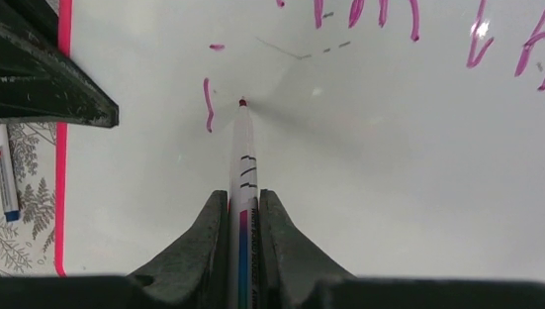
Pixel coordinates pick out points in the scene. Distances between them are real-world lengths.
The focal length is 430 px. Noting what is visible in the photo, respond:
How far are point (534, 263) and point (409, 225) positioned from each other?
67 millimetres

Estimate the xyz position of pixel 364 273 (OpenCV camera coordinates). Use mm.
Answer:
(52, 68, 249)

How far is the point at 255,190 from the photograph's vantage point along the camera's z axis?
141 mm

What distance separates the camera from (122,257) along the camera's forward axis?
0.917ft

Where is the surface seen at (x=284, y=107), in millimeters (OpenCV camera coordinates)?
(5, -22, 197)

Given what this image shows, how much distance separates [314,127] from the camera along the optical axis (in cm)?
20.1

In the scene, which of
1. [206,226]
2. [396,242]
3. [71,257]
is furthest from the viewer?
[71,257]

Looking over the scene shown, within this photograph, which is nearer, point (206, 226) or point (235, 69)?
point (206, 226)

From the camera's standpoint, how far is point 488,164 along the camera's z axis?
19.8cm

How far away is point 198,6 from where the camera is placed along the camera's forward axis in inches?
6.97

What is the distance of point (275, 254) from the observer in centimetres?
8.9

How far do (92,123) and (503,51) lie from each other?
18.6 cm

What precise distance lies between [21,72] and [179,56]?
73 mm

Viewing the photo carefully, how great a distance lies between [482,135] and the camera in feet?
0.62

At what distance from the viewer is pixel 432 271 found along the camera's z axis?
241 mm

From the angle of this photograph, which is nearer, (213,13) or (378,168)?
(213,13)

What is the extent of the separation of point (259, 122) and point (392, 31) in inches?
2.77

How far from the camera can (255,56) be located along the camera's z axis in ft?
0.61

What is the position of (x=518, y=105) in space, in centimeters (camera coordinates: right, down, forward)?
(10.1, -2.0, 18.1)

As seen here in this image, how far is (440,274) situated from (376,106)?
0.364 ft

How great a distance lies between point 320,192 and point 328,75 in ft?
0.21

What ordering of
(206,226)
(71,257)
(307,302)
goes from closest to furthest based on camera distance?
(307,302) < (206,226) < (71,257)

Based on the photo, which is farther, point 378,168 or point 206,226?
point 378,168
